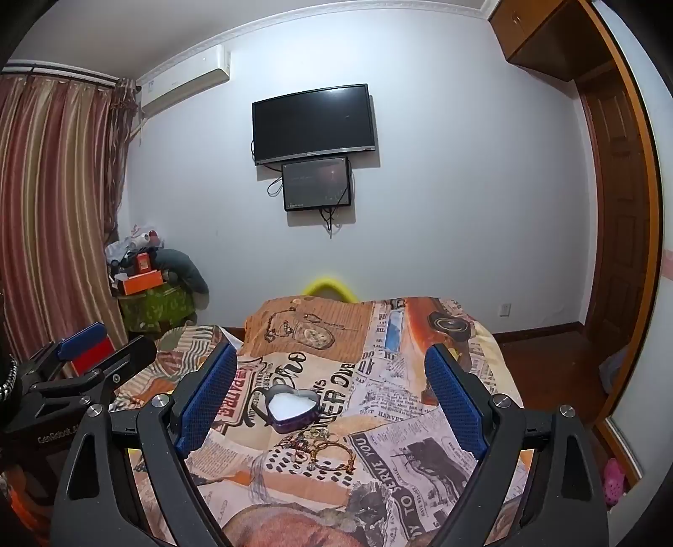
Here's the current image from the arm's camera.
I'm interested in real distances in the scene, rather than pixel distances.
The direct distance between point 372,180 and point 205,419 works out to 1.5 metres.
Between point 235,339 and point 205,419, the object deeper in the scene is point 235,339.
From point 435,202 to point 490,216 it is 0.4 metres.
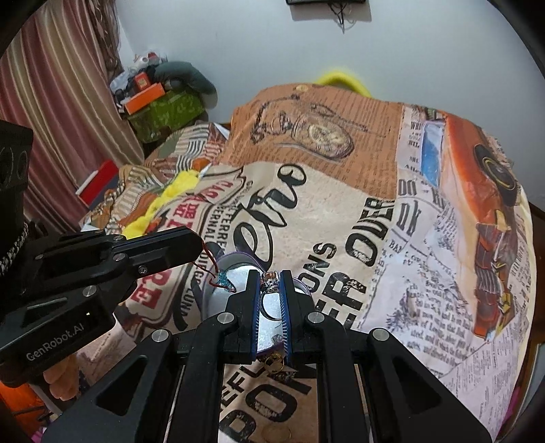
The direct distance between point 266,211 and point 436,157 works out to 0.4 metres.
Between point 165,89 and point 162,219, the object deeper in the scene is point 165,89.
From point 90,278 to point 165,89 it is 1.5 metres.
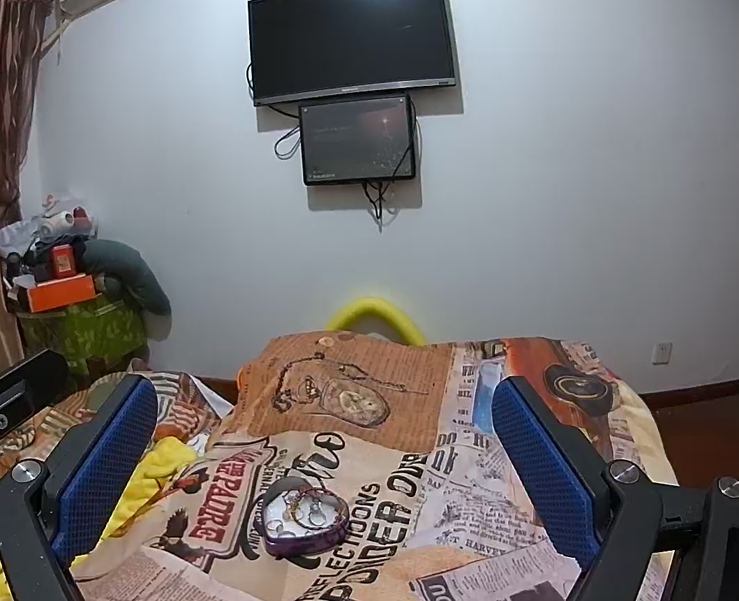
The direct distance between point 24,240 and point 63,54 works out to 1.0 metres.
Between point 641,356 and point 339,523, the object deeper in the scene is point 641,356.
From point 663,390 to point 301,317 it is 1.6 metres.
